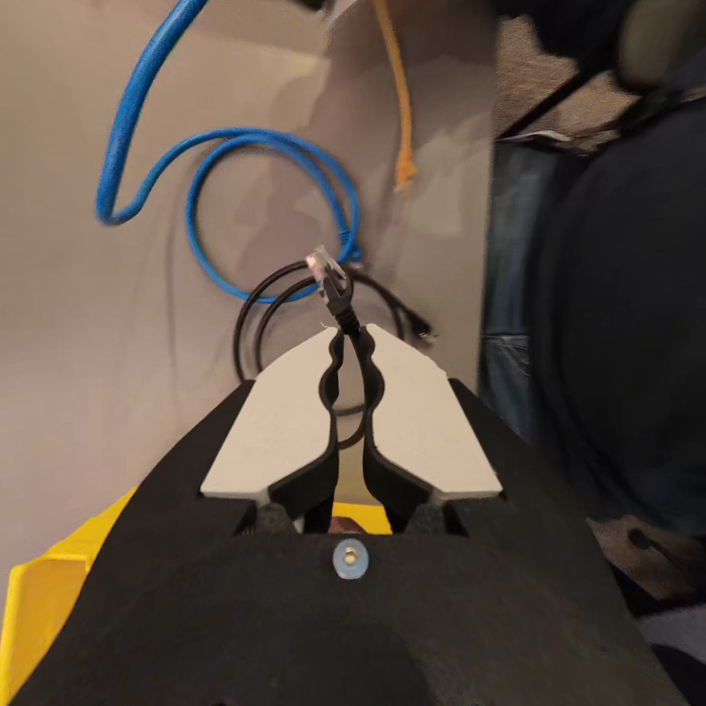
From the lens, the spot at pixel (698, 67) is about 21.4 cm away.
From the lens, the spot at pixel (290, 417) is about 8.0 cm away.
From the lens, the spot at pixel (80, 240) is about 23.8 cm away.
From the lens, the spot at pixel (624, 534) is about 127.8 cm away.
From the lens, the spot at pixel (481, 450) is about 7.1 cm away.
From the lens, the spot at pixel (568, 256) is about 27.0 cm away.
